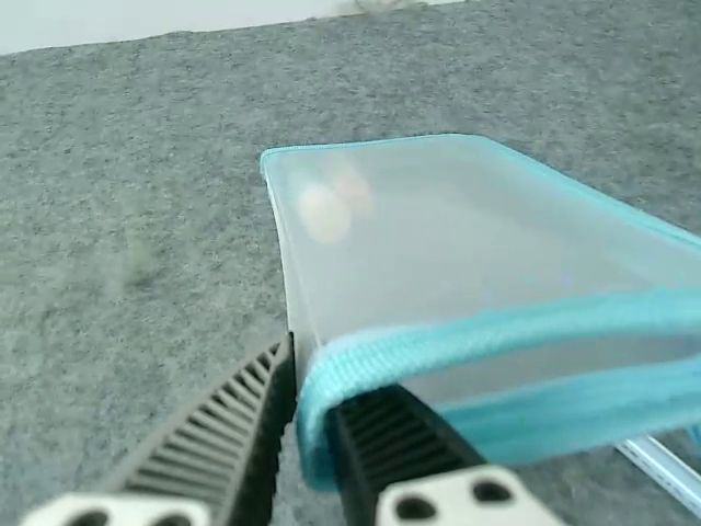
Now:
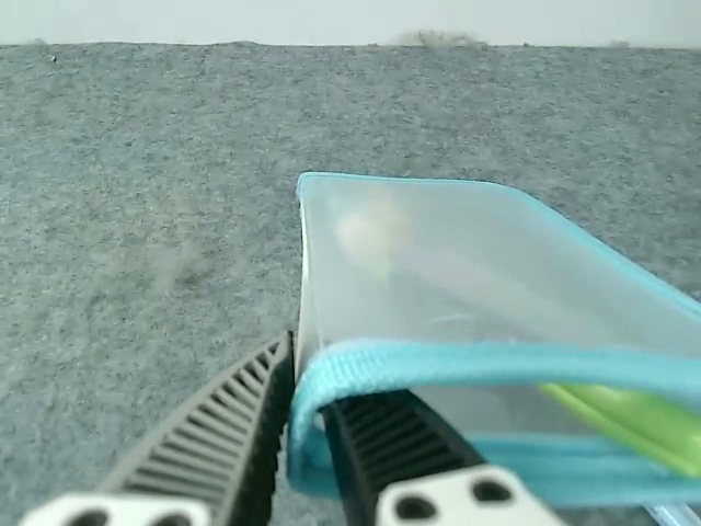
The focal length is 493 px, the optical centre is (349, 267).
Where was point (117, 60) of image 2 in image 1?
[48, 67]
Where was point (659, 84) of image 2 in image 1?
[605, 24]
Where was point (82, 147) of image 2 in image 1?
[20, 160]
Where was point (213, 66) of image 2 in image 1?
[148, 60]
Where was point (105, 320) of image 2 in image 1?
[59, 334]
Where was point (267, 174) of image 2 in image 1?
[214, 164]
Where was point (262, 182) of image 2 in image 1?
[208, 173]
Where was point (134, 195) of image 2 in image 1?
[77, 203]
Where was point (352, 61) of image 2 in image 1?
[291, 38]
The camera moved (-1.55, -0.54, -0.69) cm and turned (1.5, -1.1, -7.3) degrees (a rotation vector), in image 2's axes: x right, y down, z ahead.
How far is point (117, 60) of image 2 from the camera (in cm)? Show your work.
Same point in image 1: (48, 67)
Lens distortion: small
Corrected for the turn = (48, 67) rotated by (-1.5, 1.1, 7.3) degrees = (90, 49)
Disparity in x = 90 − 117 = -27 px
Pixels from centre = 90 − 349 = -259 px
Depth = (focal length × move right − pixels from centre × move ahead) / disparity = (493 × (-1.55) − (-259) × (-0.69)) / (-27) = (-764.15 − 178.71) / (-27) = -942.86 / (-27) = 34.9 cm
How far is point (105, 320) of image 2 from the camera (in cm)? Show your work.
Same point in image 1: (59, 334)
Lens distortion: small
Corrected for the turn = (59, 334) rotated by (-1.5, 1.1, 7.3) degrees = (64, 310)
Disparity in x = 64 − 105 = -41 px
Pixels from centre = 64 − 349 = -285 px
Depth = (focal length × move right − pixels from centre × move ahead) / disparity = (493 × (-1.55) − (-285) × (-0.69)) / (-41) = (-764.15 − 196.65) / (-41) = -960.8 / (-41) = 23.4 cm
